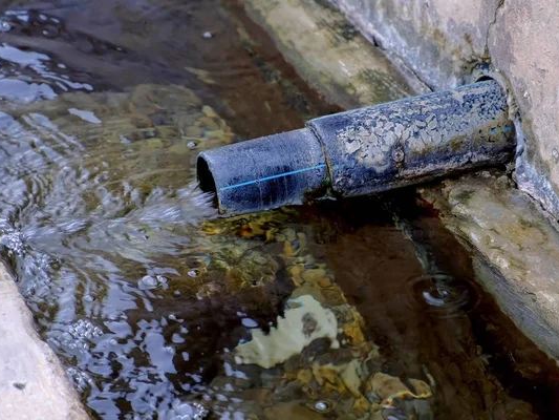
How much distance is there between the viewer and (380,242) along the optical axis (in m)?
3.15

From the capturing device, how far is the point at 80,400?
7.75 feet

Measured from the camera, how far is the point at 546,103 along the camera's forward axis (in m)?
3.00

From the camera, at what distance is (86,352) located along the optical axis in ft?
8.51

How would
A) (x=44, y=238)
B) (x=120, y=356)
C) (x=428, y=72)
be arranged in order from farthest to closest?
1. (x=428, y=72)
2. (x=44, y=238)
3. (x=120, y=356)

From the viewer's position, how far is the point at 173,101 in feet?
13.6

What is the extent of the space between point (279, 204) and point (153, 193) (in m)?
0.58

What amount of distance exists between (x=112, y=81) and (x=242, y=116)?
818 mm

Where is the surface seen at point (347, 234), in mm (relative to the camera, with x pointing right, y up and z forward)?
(278, -101, 3197)

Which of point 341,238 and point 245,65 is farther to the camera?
point 245,65

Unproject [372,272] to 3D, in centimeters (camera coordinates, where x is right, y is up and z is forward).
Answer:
(36, -24, 300)

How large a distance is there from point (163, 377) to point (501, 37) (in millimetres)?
1933

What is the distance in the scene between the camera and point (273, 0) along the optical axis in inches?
192

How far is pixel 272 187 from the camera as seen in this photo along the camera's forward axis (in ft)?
10.2

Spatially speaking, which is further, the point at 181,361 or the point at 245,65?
the point at 245,65

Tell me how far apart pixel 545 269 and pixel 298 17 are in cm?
244

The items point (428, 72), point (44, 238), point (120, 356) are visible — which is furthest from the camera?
point (428, 72)

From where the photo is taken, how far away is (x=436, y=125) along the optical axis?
316 cm

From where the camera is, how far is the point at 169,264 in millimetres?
2997

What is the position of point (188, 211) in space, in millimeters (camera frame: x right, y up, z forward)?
(-383, -7, 3269)

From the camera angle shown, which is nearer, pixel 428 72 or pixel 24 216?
pixel 24 216

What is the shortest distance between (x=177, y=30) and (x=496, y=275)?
277cm

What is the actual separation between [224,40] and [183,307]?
2.34 m
